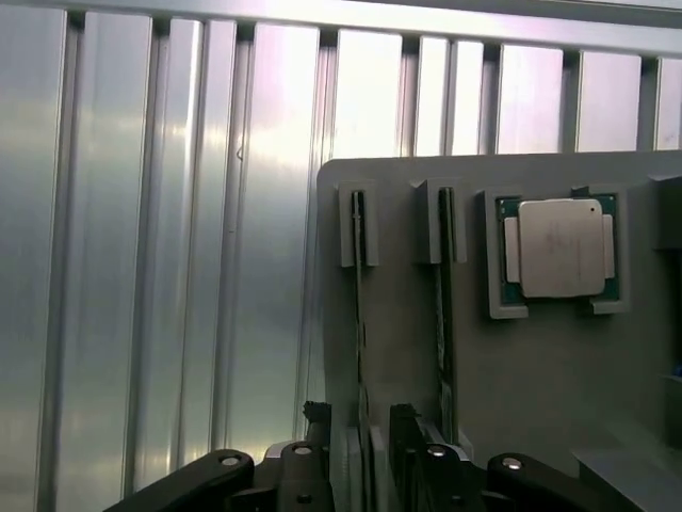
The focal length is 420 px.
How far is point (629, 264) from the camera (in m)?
0.185
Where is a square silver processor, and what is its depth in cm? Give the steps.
Position in the image: (562, 251)
Edges: (561, 199), (563, 296)
Span in pixels = sqrt((563 - 561)^2 + (296 - 199)^2) = 97 px
Real span ≈ 4.2 cm
Depth = focal length * real span / span in pixels = 420 * 4.2 / 97 = 18.2 cm
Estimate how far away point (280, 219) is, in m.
0.199
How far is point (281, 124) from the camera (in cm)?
19.9
